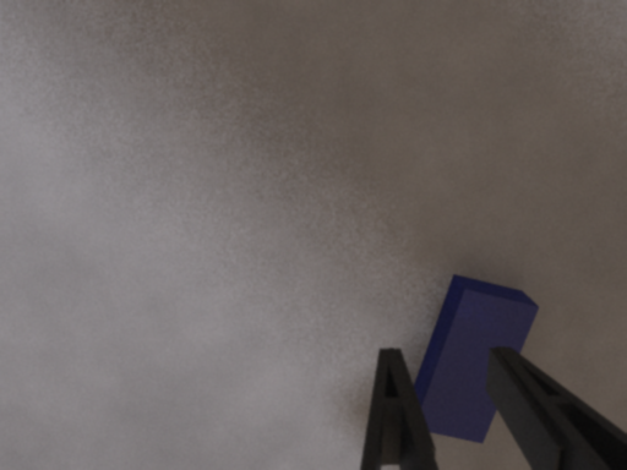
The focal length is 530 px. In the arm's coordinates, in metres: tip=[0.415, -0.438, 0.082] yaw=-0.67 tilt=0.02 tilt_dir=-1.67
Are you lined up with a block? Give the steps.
Block: pixel (465, 354)
Going straight down, the gripper lands at: (387, 252)
Gap right in the image: about 0.024 m
Gap up in the image: about -0.031 m
Image right, in the arm's axes = (cos(yaw), sin(yaw)) = (cos(-0.67), sin(-0.67)) = (0.784, -0.621)
Image up, in the arm's axes = (-sin(yaw), cos(yaw)) = (0.621, 0.784)
Move = gap right * image right + gap up * image up = 0.024 * (0.784, -0.621) + (-0.031) * (0.621, 0.784) = (0.000, -0.039) m
Goal = tip + move = (0.415, -0.438) + (0.000, -0.039) = (0.415, -0.477) m
Length of the move = sqrt(0.000^2 + (-0.039)^2) = 0.039 m
Lined up (within 0.02 m)? 0.039 >= 0.02, so no
